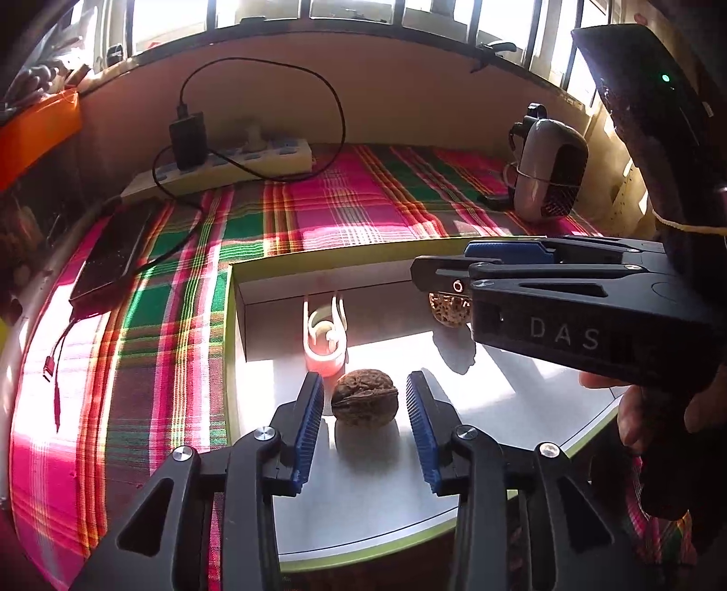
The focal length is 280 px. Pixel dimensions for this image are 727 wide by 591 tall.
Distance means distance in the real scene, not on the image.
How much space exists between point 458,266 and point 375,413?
0.243ft

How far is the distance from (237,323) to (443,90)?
0.48 meters

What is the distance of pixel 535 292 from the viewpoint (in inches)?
2.50

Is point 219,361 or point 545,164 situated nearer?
point 219,361

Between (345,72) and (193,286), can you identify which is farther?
(345,72)

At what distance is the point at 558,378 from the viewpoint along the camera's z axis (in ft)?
0.50

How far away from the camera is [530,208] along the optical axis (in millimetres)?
269

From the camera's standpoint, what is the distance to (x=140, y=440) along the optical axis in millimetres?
103

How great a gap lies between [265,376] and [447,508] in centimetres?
11.3

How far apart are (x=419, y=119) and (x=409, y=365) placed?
43.6cm

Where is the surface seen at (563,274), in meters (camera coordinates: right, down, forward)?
(0.063, -0.011, 0.072)

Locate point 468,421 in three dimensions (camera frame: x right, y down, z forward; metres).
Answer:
(0.055, 0.059, 0.132)

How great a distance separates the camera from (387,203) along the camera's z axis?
0.27 m

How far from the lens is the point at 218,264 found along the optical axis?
0.19 metres

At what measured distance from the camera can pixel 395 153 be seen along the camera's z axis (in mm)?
387

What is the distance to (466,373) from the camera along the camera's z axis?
15.1 centimetres

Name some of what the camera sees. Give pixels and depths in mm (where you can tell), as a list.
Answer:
- power strip (226,166): 267 mm
- black phone (113,254)
- dark walnut (365,398): 114 mm
- pink-white clip (324,338): 139 mm

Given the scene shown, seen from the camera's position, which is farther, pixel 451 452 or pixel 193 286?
pixel 193 286
